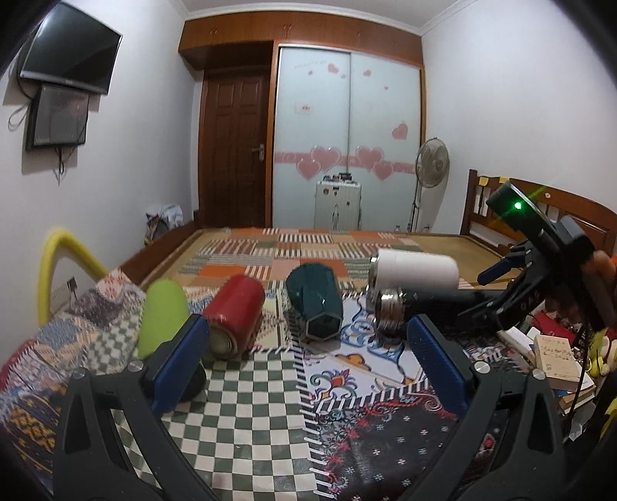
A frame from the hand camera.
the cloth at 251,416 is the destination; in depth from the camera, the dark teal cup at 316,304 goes closer
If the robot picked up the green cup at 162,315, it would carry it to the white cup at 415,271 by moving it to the right in the frame.
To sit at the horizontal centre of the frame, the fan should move left.
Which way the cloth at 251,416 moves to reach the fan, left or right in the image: right.
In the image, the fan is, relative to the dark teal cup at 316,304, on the right.
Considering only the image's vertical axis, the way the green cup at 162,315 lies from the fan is down.
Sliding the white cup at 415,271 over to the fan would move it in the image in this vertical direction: up.
